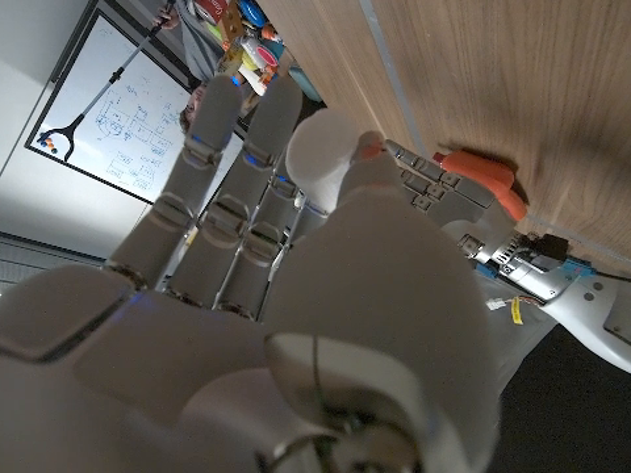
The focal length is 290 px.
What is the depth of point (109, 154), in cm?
185.4
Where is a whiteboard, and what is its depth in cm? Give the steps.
Pixel: (128, 135)
Edges: (89, 174), (152, 60)
Size in the image = √((152 − 89)² + (174 − 60)²) = 130 px
Actual size ≈ 76.1 cm
Depth = focal length × actual size / size in the image = 290 × 76.1 / 130 = 169.8 cm
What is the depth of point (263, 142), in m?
0.12
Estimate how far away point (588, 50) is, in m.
0.24
